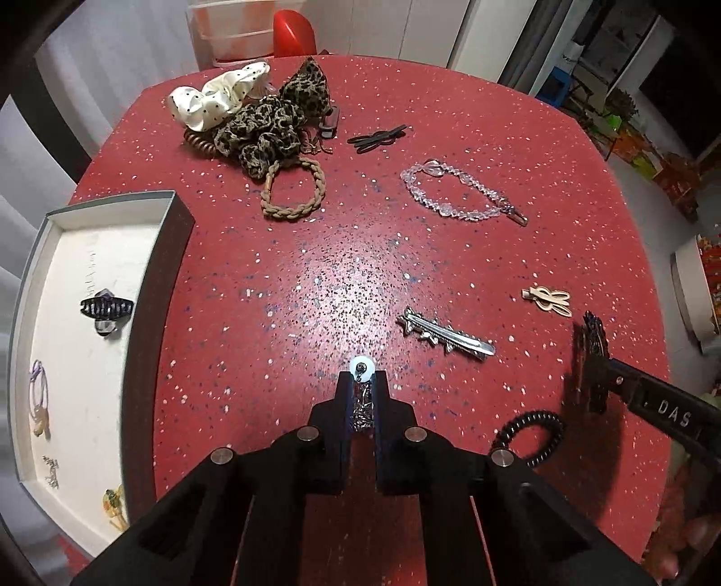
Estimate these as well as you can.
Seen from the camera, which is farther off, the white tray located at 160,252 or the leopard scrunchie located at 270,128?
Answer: the leopard scrunchie
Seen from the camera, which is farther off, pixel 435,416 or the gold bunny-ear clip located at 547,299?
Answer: the gold bunny-ear clip located at 547,299
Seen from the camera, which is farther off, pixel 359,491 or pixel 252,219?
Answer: pixel 252,219
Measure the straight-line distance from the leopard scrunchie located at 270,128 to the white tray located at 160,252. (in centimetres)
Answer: 12.0 centimetres
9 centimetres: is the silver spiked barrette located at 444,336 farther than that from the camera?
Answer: yes
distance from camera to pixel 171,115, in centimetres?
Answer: 21.3 centimetres
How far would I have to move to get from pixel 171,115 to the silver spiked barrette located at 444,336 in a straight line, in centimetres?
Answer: 37.6 centimetres
